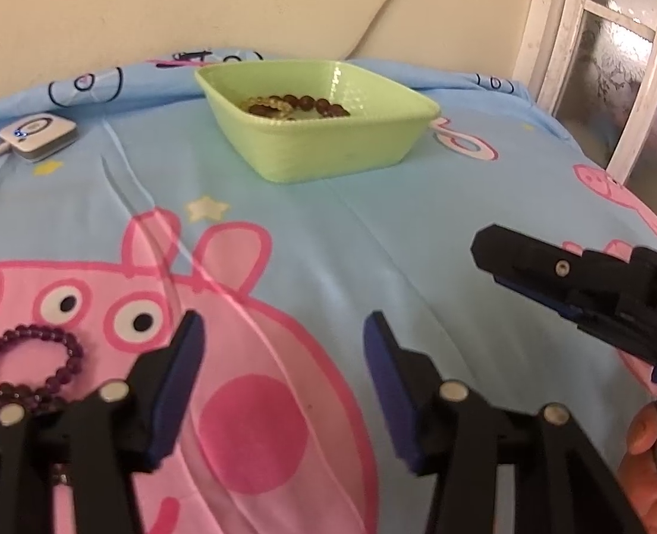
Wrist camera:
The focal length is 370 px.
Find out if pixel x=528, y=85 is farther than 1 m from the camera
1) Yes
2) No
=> 2) No
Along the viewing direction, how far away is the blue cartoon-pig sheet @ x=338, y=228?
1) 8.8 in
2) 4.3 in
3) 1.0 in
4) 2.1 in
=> 1) 8.8 in
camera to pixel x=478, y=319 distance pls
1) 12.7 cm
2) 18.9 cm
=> 2) 18.9 cm
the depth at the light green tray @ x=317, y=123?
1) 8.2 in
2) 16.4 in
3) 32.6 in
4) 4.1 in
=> 1) 8.2 in
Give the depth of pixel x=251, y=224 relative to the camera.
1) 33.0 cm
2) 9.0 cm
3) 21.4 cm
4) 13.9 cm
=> 3) 21.4 cm
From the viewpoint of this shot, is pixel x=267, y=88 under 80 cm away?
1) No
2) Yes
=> 2) Yes
